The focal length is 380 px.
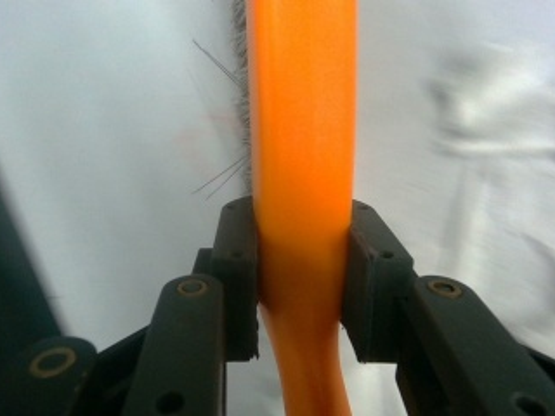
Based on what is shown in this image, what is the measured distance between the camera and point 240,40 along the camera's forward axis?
158mm

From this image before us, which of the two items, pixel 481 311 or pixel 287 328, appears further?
pixel 287 328

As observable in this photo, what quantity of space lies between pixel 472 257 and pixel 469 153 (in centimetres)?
4.0

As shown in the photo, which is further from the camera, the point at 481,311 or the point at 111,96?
the point at 111,96

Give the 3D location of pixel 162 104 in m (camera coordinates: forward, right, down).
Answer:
(0.160, -0.050, -0.044)

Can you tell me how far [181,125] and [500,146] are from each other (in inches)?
5.04

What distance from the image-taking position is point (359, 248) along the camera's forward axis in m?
0.082

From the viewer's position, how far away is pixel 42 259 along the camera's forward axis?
16.2 centimetres

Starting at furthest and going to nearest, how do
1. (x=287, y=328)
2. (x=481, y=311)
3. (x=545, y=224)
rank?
1. (x=545, y=224)
2. (x=287, y=328)
3. (x=481, y=311)

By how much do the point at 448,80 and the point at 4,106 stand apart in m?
0.192

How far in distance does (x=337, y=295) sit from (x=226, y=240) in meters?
0.030

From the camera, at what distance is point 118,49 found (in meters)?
0.161

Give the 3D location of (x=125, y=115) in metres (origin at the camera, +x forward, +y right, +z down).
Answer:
(0.160, -0.066, -0.040)

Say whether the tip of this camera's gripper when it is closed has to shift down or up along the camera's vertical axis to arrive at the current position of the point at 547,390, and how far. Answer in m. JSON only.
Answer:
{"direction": "down", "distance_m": 0.017}

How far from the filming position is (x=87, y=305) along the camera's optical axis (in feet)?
0.525

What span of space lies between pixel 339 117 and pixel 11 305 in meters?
0.168

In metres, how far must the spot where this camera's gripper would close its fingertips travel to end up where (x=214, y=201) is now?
0.054

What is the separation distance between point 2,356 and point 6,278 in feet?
0.116

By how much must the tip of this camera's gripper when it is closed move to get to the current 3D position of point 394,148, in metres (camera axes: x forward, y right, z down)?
(0.040, 0.043, -0.030)

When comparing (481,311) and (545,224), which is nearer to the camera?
(481,311)

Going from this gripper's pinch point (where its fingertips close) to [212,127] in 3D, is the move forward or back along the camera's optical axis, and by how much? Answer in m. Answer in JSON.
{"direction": "forward", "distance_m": 0.045}

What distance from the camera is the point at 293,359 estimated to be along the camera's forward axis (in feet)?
0.303

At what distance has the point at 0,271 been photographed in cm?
16.3

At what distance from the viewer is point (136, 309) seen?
6.24 inches

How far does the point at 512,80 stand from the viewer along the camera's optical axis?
14.9cm

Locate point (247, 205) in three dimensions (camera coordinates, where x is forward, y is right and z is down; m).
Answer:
(0.107, -0.009, -0.001)

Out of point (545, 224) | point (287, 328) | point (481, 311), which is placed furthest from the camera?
point (545, 224)
